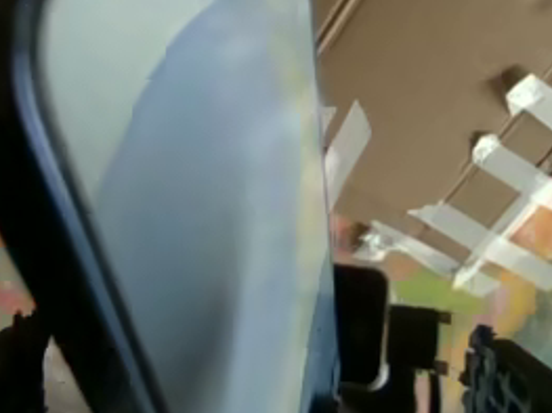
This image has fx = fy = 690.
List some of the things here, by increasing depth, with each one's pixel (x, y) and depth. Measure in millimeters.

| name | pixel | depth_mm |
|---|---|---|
| white tape strip | [353, 133] | 1067 |
| white tape strip | [380, 240] | 1160 |

